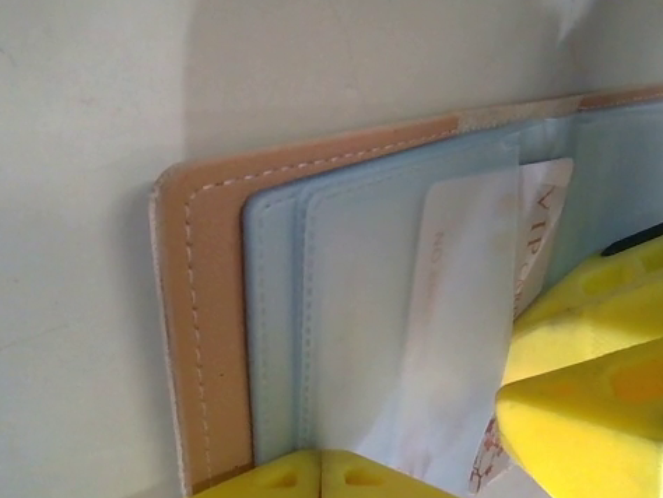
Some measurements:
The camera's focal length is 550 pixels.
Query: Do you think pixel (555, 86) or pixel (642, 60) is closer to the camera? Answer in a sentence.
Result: When pixel (555, 86) and pixel (642, 60) are compared by distance to the camera, the closer is pixel (555, 86).
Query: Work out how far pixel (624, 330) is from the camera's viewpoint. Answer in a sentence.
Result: Pixel (624, 330) is at a depth of 11.9 cm.
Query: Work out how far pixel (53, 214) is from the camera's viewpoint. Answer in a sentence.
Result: Measured from the camera, pixel (53, 214) is 6.0 cm away.
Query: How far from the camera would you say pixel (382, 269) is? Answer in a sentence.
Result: The camera depth at pixel (382, 269) is 9.2 cm.
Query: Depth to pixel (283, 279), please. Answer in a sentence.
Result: Relative to the camera, pixel (283, 279) sits at a depth of 7.9 cm.
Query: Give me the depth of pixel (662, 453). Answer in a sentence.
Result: Pixel (662, 453) sits 8.0 cm from the camera.
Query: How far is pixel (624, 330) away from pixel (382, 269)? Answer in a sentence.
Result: The estimated distance from pixel (382, 269) to pixel (624, 330) is 6.2 cm.
